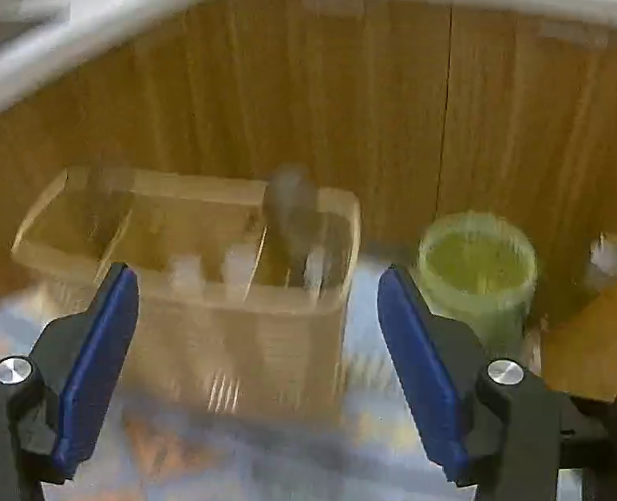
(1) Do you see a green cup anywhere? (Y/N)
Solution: Y
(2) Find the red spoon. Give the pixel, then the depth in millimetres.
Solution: The camera can't see the red spoon from here.
